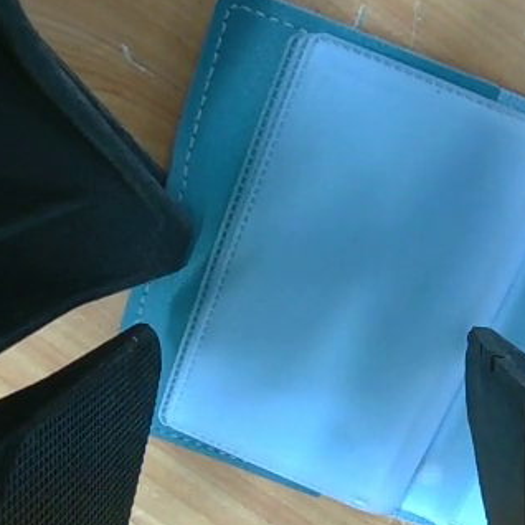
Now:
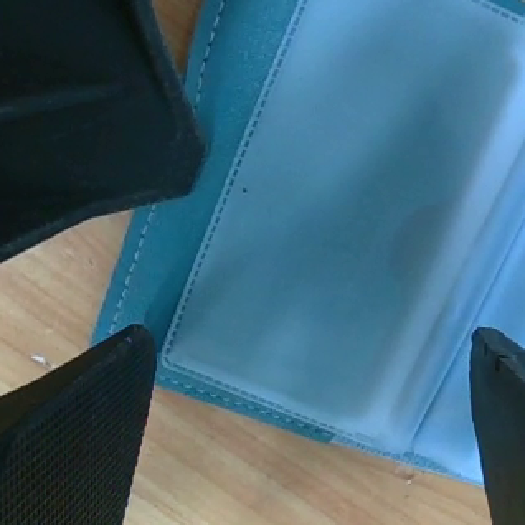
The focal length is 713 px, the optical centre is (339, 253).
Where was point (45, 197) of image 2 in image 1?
[30, 293]
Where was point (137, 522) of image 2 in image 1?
out of view
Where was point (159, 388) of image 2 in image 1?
[164, 439]
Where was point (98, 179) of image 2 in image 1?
[82, 271]
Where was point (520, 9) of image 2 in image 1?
[493, 94]
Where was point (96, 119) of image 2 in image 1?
[73, 224]
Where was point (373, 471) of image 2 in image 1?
[368, 520]
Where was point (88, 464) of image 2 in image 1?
on the gripper
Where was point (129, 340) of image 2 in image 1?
on the gripper
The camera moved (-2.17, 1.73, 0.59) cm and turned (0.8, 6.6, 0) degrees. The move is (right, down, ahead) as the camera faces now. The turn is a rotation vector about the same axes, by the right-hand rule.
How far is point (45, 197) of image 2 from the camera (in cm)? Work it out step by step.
In image 1: (30, 293)
Lens distortion: small
Without the rotation = (30, 293) rotated by (-0.8, -6.6, 0) degrees = (-74, 306)
Disparity in x = -74 - 45 = -119 px
Pixels from centre = -74 - 339 = -413 px
Depth = (focal length * move right - pixels from centre * move ahead) / disparity = (713 * (-2.17) - (-413) * 0.59) / (-119) = (-1547.21 - (-243.67)) / (-119) = -1303.54 / (-119) = 11.0 cm
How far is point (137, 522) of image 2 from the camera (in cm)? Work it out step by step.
In image 1: out of view, so can't triangulate
Estimated depth ≈ 17.0 cm
